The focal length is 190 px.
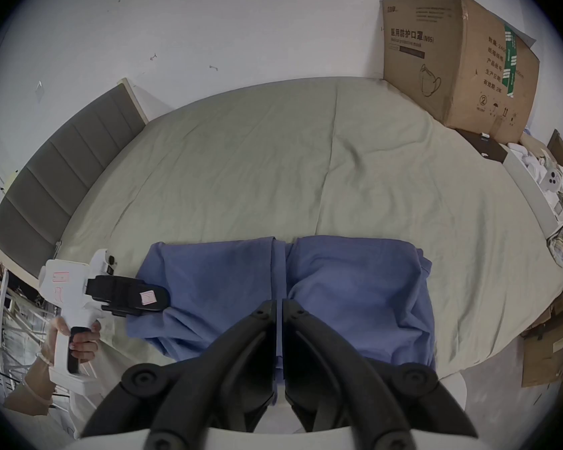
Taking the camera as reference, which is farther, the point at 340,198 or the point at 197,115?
the point at 197,115

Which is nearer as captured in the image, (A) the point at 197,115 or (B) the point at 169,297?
(B) the point at 169,297

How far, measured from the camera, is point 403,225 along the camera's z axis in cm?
24.9

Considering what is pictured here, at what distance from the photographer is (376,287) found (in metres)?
0.20

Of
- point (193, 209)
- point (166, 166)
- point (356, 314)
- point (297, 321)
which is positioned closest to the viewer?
point (297, 321)

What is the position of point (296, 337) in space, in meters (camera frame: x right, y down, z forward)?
(0.007, 0.049, 0.074)

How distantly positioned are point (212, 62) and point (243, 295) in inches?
44.88

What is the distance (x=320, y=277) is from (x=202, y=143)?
0.50 m

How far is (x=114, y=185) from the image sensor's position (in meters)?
0.50

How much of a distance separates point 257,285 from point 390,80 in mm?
1104

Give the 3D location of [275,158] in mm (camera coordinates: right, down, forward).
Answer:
(-13, -137, 380)

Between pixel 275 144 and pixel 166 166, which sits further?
pixel 166 166

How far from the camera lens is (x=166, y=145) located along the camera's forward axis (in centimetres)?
55.5

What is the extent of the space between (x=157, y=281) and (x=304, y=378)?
0.855 ft

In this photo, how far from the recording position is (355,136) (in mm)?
392

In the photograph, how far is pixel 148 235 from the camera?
316 millimetres

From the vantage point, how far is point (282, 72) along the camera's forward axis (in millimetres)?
798

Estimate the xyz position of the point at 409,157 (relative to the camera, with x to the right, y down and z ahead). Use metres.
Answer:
(0.275, -0.143, 0.331)

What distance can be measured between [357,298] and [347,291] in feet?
0.05

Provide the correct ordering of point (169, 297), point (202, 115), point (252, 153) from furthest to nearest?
point (202, 115)
point (252, 153)
point (169, 297)

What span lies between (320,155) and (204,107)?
2.369 feet

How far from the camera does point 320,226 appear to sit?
0.27 meters

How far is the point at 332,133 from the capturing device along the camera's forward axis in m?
0.41
